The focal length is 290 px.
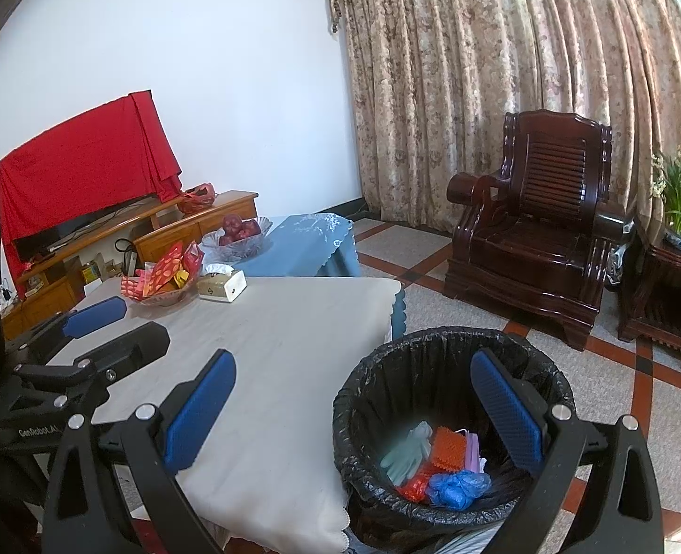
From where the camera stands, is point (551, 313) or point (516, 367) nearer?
point (516, 367)

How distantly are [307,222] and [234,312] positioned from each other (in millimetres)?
647

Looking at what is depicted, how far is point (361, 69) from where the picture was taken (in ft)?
6.97

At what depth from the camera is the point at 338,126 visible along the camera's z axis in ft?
8.06

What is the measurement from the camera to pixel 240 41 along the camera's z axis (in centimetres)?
155.1

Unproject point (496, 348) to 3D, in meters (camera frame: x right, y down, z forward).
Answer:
(0.256, 0.120, 0.415)

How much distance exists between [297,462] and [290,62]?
2.61 m

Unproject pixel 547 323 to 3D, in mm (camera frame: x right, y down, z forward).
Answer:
(969, 225, 1080)

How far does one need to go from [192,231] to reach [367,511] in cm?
160.1

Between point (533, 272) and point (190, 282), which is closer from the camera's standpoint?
point (190, 282)

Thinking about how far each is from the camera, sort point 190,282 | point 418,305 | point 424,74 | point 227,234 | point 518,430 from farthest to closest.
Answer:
point 424,74 → point 418,305 → point 227,234 → point 190,282 → point 518,430

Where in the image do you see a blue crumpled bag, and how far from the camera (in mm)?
(455,487), 344 mm

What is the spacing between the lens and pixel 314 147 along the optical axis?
92.62 inches

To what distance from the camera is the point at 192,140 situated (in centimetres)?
164.9

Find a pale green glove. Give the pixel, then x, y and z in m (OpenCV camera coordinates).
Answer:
(407,446), at (0.116, 0.301, 0.436)

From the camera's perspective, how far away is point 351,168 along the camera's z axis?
270.8 cm

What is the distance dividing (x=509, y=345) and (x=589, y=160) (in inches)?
56.46

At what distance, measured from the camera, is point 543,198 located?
4.220 ft

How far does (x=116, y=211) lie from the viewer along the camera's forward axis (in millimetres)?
1280

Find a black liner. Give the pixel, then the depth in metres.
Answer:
(452, 350), 0.457 metres
